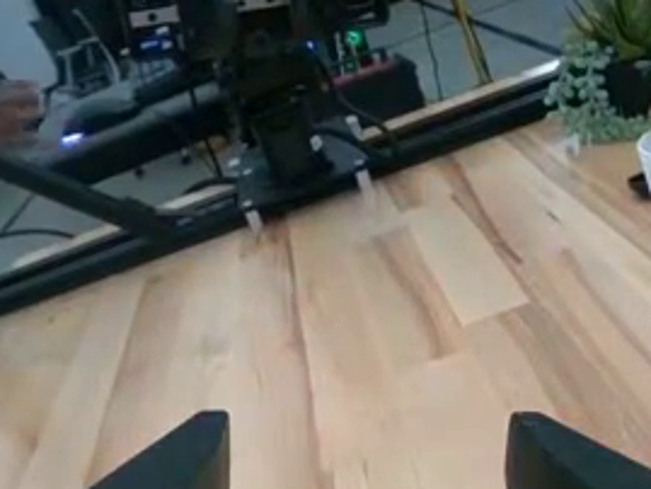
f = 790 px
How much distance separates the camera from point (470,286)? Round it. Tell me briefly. Depth: 49 cm.
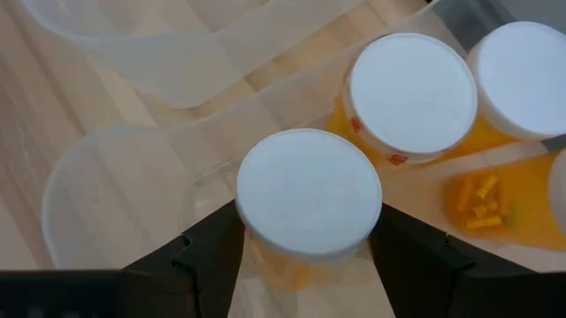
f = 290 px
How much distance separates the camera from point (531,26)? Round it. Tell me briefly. Depth: 11 cm.
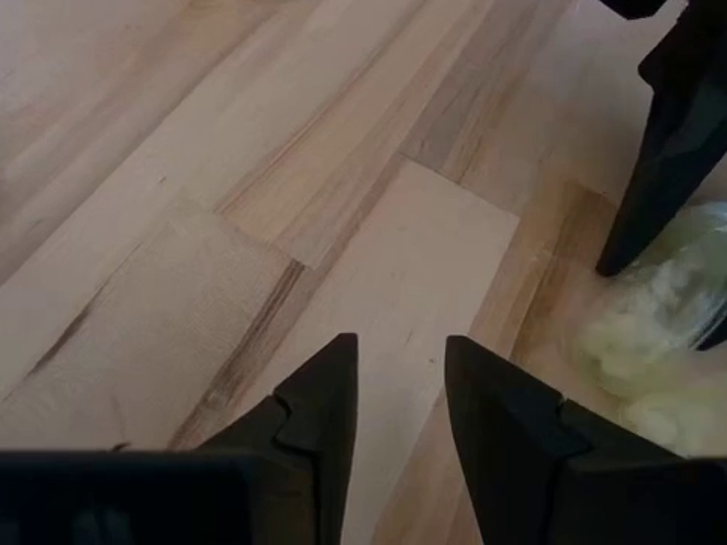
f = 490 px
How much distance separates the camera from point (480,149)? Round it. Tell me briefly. Depth: 17 cm.
